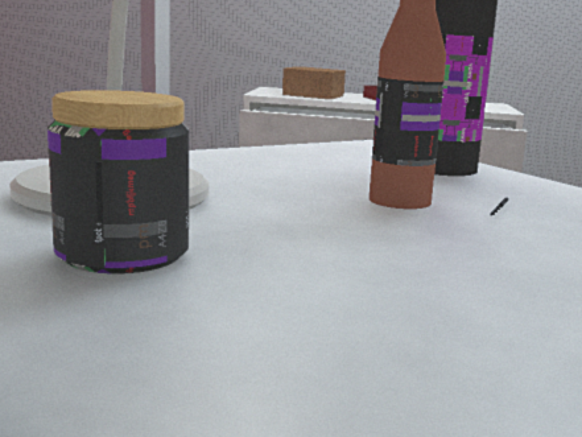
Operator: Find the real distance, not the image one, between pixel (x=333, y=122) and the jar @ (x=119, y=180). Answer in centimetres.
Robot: 142.0 centimetres
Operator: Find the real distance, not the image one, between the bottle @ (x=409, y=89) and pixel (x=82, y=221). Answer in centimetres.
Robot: 31.0 centimetres
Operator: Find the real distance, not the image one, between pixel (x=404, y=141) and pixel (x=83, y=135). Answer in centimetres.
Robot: 29.9 centimetres
